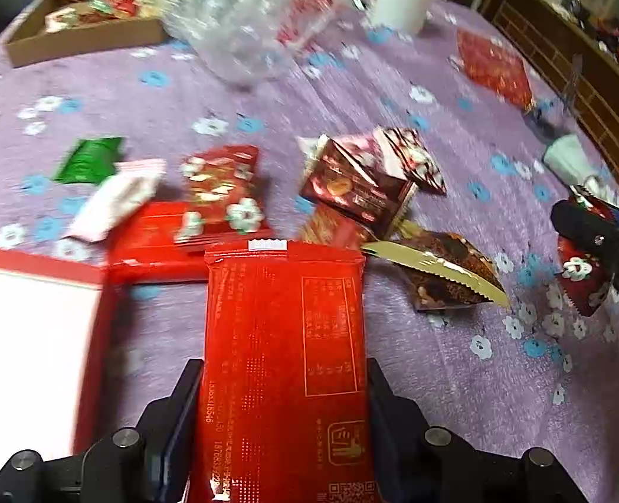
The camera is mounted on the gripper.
Input: Determine whether the spot at 369,194 is positioned at a distance of less than 400 millimeters from the camera. Write 1 for yes and 0 for no.
Output: 1
Input: Could you check which is nearer to the camera, the spot at 559,175 or the spot at 130,208?
Output: spot at 130,208
Input: Is the spot at 94,349 at a shallower depth than the spot at 61,465? Write 1 for yes and 0 for no.
Output: 0
Input: Let me know the depth of the spot at 259,453. I need it in millimeters. Leave out the unit.
Output: 84
Input: So is the spot at 87,405 further from the camera than 70 millimeters, would you say? Write 1 for yes and 0 for no.
Output: 1
